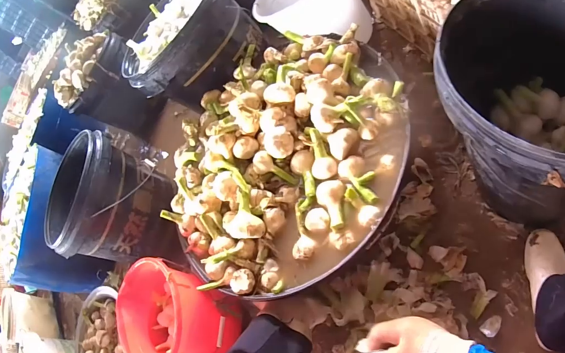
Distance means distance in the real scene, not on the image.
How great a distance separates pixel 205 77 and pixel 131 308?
0.628 meters

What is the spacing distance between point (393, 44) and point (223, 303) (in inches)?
32.74

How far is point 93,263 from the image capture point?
1207 mm

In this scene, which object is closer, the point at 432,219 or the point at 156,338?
the point at 432,219

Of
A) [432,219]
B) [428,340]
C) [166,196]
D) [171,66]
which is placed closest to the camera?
[428,340]

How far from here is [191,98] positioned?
925mm

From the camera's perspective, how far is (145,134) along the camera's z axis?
1.535 meters

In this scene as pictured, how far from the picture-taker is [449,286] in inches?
22.62

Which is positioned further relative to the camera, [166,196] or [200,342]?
[166,196]

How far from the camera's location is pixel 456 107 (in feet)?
1.183

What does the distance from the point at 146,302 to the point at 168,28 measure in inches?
29.17

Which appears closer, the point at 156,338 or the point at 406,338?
the point at 406,338

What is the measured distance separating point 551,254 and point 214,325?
2.394ft

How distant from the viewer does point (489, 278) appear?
1.796 ft

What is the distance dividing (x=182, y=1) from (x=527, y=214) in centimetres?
104.7

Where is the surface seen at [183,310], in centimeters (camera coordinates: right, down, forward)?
(-23.2, 28.9, 70.3)

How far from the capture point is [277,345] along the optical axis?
1.739 ft

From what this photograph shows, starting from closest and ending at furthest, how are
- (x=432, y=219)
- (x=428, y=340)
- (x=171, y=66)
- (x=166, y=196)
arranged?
(x=428, y=340) < (x=432, y=219) < (x=171, y=66) < (x=166, y=196)

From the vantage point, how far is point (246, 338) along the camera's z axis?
554 millimetres

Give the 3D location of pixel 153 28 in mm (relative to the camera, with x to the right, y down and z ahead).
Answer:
(-373, -417, 844)

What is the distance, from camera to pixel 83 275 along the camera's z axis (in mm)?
1241

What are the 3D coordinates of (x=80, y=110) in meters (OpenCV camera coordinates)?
(-0.875, -0.308, 1.264)

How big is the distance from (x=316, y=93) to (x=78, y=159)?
903mm
